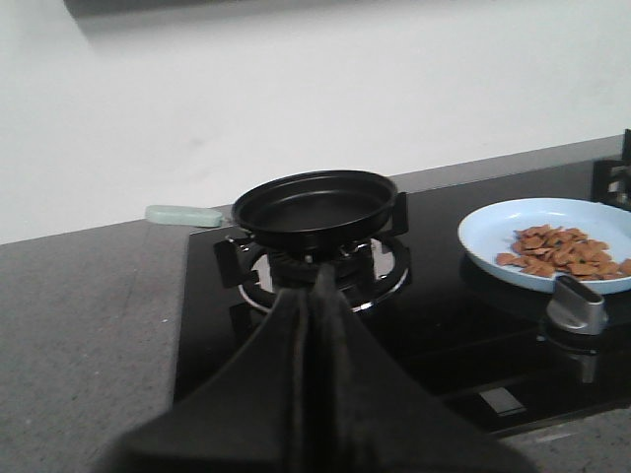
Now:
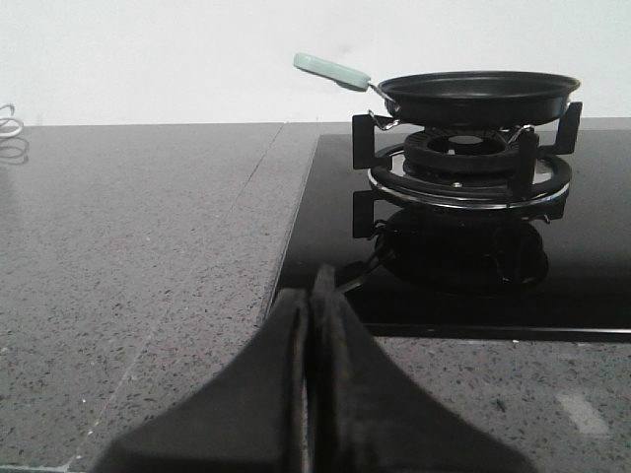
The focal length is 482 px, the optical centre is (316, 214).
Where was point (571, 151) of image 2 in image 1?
[406, 230]
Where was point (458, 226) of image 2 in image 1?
hidden
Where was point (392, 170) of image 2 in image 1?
[260, 282]
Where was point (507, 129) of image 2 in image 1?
[347, 245]
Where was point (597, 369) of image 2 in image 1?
out of view
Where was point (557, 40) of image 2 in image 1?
[383, 112]
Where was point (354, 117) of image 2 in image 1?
[214, 244]
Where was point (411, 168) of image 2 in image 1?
[277, 277]
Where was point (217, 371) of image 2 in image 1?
out of view
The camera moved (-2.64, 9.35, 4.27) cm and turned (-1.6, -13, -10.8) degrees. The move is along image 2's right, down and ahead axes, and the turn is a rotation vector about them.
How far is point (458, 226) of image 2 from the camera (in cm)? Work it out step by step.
In image 1: hidden, so can't triangulate
Estimated depth ≈ 35.4 cm
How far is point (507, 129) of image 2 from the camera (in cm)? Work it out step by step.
In image 1: (347, 245)
Lens distortion: small
With the camera's turn undone = (347, 245) rotated by (1.6, 13, 10.8) degrees = (454, 249)
Parallax in y = 249 - 129 = 120 px
Pixels from centre = 249 - 214 = 35 px
Depth = (focal length * move down - pixels from centre * move ahead) / parallax = (482 * 9.35 - 35 * 4.27) / 120 = (4506.7 - 149.45) / 120 = 4357.25 / 120 = 36.3 cm
